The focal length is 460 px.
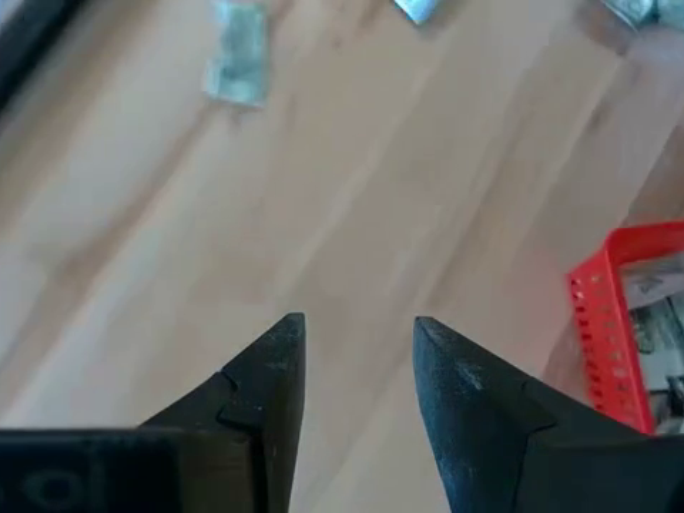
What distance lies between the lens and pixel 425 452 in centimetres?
23.8

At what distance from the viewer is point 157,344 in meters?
0.236

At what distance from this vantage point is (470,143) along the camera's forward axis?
262 millimetres

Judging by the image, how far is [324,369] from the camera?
0.240 m

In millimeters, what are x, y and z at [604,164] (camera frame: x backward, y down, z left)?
(-266, -52, -149)

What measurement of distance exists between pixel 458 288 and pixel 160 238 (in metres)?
0.162

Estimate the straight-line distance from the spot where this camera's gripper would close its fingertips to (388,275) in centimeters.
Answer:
14.1

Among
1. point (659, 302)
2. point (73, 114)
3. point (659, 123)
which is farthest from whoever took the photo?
point (659, 123)

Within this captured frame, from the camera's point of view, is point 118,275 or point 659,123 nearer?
point 118,275

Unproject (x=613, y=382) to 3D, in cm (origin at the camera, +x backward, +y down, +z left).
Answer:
(-21.6, 5.8, -12.5)

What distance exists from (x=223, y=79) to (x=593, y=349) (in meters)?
0.244

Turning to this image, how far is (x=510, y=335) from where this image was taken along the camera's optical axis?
0.249 meters

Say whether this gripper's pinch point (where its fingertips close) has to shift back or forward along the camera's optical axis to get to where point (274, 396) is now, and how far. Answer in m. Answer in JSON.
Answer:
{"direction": "back", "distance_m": 0.040}

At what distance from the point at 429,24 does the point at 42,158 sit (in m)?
0.231

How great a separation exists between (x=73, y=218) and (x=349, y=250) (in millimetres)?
150

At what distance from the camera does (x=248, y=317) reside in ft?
0.791

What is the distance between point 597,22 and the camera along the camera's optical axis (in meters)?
0.278

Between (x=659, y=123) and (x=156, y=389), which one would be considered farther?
(x=659, y=123)

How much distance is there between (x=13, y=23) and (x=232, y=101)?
0.127 meters

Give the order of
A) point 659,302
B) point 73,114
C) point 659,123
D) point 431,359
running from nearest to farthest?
point 431,359 → point 659,302 → point 73,114 → point 659,123

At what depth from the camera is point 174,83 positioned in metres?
0.256

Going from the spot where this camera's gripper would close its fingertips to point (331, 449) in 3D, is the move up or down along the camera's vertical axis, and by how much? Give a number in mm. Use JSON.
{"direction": "down", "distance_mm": 79}

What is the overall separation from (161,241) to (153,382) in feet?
0.242

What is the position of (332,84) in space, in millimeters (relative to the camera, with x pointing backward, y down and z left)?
(-262, -97, 5)

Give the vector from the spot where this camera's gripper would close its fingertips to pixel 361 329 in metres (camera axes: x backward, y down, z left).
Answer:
(-0.134, 0.019, -0.004)

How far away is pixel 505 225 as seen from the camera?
0.257 metres
